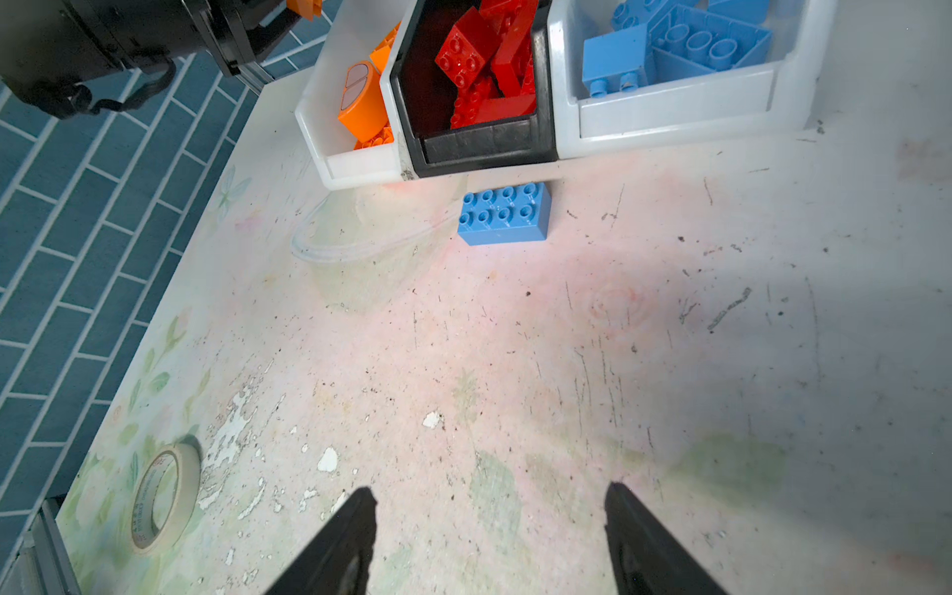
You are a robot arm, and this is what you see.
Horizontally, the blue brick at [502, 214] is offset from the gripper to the right.
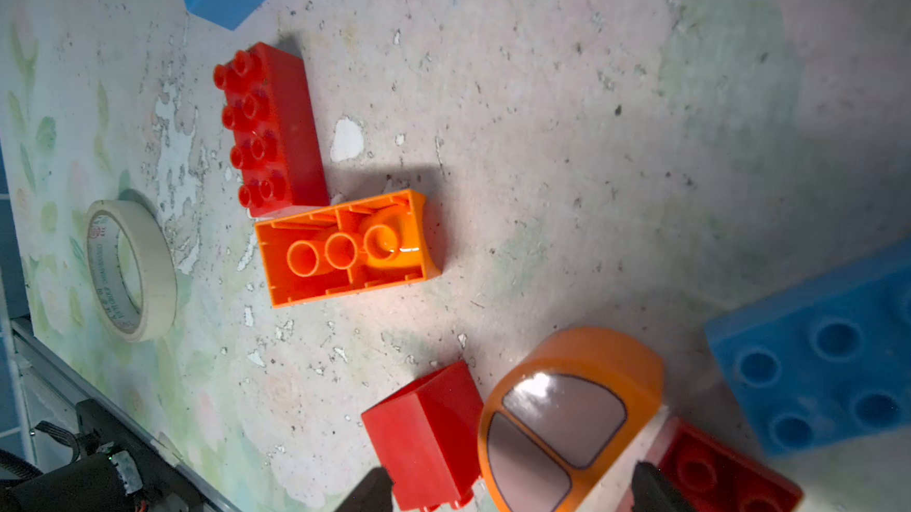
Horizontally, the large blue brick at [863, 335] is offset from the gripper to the right.
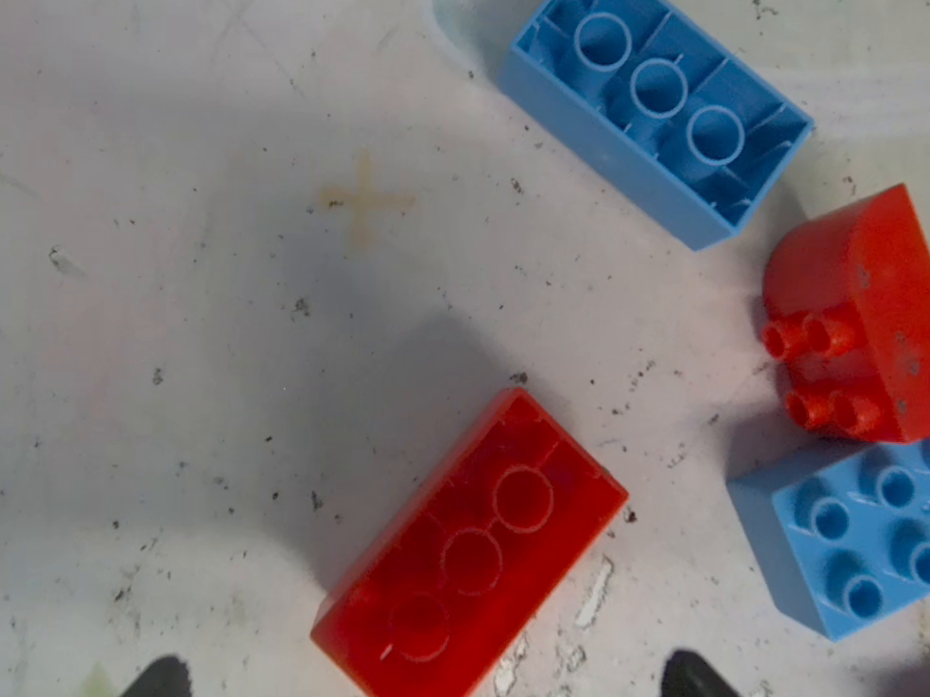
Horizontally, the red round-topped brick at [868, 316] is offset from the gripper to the right.
